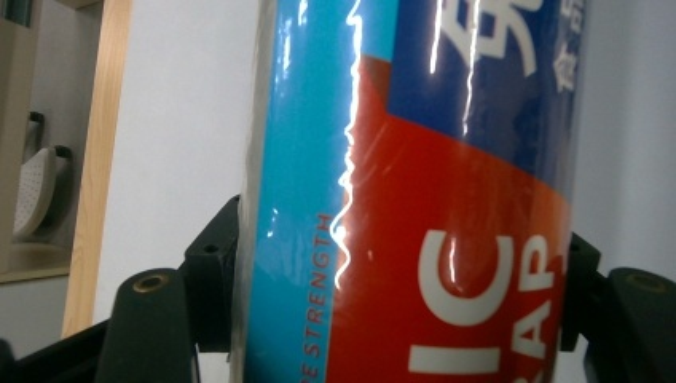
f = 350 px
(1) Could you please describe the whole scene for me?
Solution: A glossy blue and red package with white lettering fills the middle of the view, between the black jaws of a gripper. Behind it is a plain pale surface with a light wooden edge. Off to the left, a white object with small holes sits in a recessed area.
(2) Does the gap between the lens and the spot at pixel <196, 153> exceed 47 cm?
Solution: No
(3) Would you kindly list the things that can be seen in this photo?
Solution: A wrapped package, black gripper jaws, a pale surface with a wooden edge, and a white perforated object.
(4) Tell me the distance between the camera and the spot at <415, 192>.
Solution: About 5.3 cm
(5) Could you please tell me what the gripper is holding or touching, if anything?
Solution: The gripper appears to be holding a shiny, plastic-wrapped roll-shaped package in blue and red.
